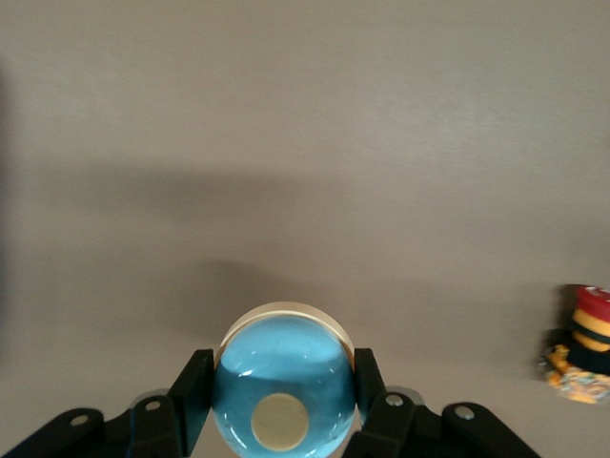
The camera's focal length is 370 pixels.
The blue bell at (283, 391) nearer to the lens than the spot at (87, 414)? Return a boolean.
False
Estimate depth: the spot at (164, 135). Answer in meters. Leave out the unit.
0.252
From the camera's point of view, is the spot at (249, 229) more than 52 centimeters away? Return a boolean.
False
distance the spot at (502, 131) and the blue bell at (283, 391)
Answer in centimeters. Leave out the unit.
21.8
